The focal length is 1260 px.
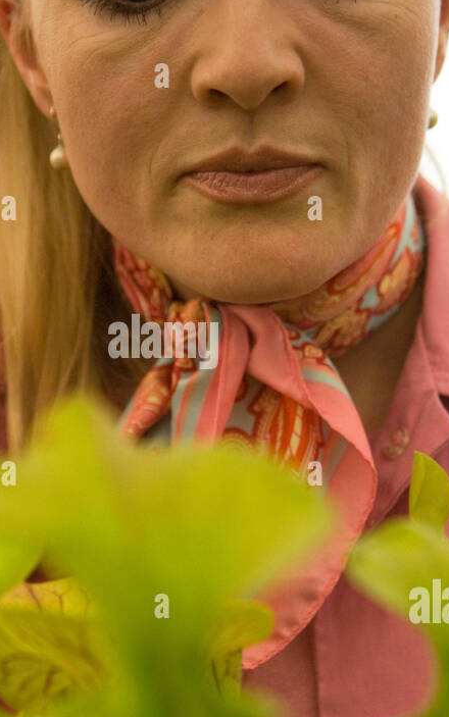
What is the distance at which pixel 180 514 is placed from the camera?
0.22 m

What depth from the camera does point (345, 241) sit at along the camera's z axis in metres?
0.52

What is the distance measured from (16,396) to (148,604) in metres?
0.46

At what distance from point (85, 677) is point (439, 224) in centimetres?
49

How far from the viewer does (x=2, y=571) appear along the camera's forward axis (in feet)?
0.85

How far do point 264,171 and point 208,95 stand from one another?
0.04 m

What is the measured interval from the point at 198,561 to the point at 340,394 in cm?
32

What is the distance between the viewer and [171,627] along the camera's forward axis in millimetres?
231

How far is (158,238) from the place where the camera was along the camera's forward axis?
54 centimetres

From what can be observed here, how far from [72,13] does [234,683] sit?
0.35 metres

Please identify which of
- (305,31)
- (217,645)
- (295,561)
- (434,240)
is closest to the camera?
(295,561)

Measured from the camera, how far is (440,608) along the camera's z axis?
24 cm

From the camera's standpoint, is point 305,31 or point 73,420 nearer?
point 73,420

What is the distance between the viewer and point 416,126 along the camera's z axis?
1.78 ft

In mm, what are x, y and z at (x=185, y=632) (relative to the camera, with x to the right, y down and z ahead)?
(-7, 51, 231)

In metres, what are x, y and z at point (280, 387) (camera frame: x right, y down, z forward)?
(0.02, 0.01, 0.55)

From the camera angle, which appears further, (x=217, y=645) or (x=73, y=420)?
(x=217, y=645)

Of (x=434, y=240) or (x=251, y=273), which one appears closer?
(x=251, y=273)

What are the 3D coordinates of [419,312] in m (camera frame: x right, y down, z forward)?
(0.11, -0.02, 0.69)

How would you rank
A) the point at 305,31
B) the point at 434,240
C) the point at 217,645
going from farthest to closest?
1. the point at 434,240
2. the point at 305,31
3. the point at 217,645

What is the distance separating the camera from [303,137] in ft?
1.61

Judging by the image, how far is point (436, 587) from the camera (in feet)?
0.80

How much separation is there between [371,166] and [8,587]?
308 millimetres
